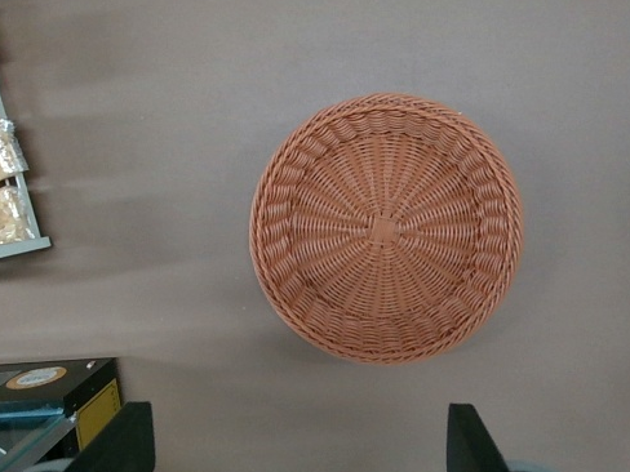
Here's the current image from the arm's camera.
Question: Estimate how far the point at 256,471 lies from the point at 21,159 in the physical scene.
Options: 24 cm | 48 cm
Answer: 48 cm

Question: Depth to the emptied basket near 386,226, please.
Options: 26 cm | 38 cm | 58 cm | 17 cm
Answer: 58 cm

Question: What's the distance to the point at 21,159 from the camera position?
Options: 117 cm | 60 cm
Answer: 60 cm

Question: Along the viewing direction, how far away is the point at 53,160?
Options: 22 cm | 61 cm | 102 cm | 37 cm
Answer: 61 cm

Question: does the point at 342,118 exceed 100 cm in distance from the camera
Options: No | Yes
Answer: No

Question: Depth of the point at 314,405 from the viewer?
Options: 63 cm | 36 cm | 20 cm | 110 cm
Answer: 63 cm

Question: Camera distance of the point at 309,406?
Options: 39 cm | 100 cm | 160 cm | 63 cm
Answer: 63 cm

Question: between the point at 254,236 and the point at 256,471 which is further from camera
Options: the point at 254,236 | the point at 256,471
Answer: the point at 256,471

